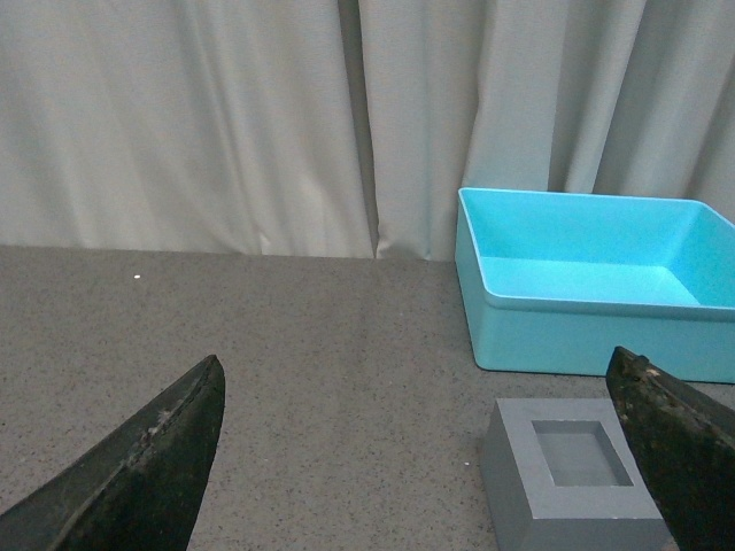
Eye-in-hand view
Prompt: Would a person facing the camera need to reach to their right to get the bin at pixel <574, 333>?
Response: no

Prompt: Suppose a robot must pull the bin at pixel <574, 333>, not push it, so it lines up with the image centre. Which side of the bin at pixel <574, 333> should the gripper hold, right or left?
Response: left

